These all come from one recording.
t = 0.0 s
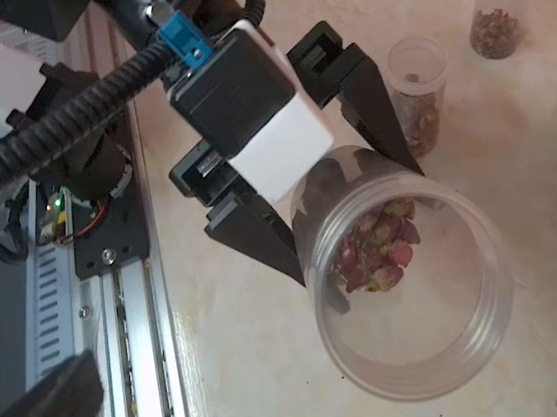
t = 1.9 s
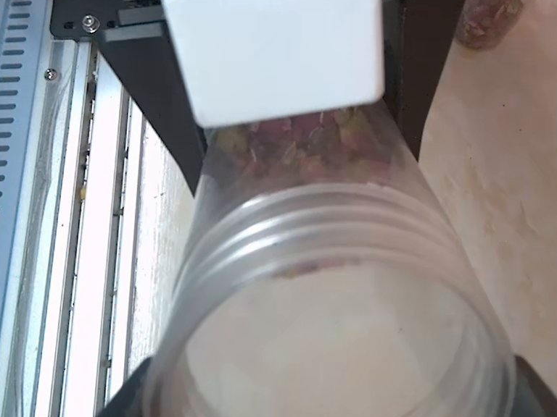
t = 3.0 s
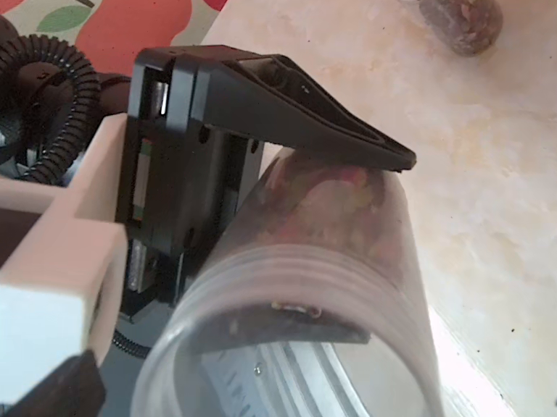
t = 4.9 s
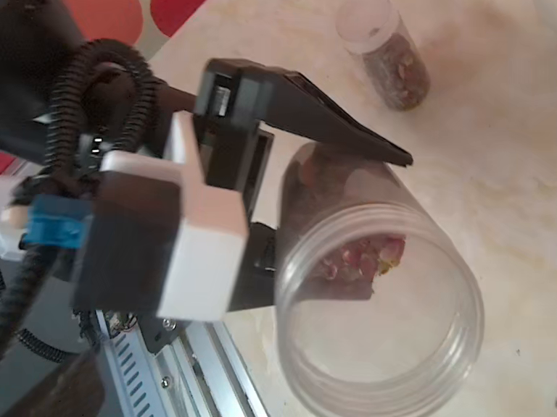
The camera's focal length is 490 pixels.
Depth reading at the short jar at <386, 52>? The camera is 15.6 inches from the short jar at <386, 52>.
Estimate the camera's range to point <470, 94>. Somewhere near 17.3 inches.
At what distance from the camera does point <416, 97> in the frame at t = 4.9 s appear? About 17.9 inches from the camera.
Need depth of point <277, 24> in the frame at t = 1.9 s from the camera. Roughly 2.6 inches from the viewpoint.
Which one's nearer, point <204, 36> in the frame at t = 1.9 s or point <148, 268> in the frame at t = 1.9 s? Point <204, 36> in the frame at t = 1.9 s is in front.
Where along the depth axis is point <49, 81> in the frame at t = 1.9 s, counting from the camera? Looks like 16.0 inches.
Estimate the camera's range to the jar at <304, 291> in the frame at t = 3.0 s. Depth: 4.0 inches.
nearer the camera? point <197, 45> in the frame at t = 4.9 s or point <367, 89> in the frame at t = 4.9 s Going with point <367, 89> in the frame at t = 4.9 s.
